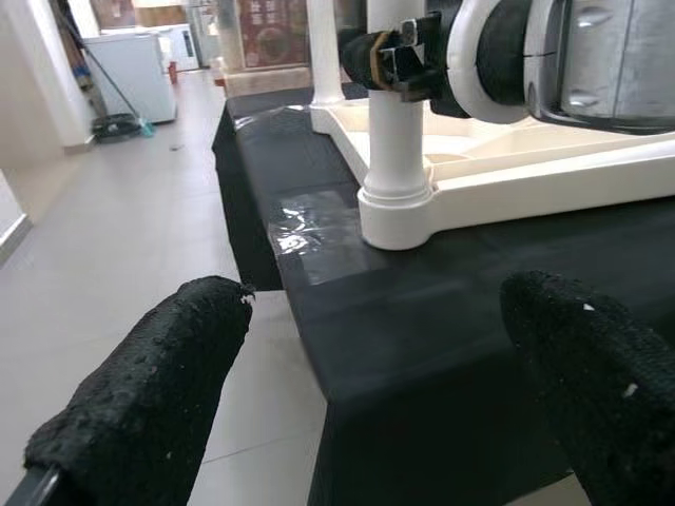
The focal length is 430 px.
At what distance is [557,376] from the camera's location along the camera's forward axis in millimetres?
78

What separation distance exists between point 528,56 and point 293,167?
35.2 centimetres

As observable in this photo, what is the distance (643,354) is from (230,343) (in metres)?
0.074

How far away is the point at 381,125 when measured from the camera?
0.278m

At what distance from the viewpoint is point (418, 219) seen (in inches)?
11.84

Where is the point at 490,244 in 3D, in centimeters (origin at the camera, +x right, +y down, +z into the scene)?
(11.2, -1.2, 30.9)

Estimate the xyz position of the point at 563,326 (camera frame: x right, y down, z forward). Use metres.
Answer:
(0.041, 0.012, 0.077)

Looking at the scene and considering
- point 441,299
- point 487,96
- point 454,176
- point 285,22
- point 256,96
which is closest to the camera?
point 487,96

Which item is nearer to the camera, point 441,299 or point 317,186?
point 441,299

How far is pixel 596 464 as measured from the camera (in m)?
0.067

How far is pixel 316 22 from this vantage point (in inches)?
20.67

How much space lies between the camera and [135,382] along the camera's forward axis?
6.1 cm

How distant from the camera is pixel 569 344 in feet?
0.247

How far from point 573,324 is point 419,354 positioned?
0.156 m

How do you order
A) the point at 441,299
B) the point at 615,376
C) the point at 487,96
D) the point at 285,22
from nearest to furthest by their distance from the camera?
1. the point at 615,376
2. the point at 487,96
3. the point at 441,299
4. the point at 285,22

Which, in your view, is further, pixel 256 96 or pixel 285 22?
pixel 285 22

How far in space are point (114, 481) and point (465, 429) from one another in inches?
7.65

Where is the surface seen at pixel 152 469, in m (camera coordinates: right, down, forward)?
(-0.026, 0.029, 0.060)

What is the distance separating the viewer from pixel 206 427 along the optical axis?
7.9 cm

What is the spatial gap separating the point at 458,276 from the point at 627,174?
0.554 feet

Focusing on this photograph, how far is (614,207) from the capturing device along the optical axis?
1.116ft

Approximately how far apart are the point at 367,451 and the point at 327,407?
2.8 centimetres
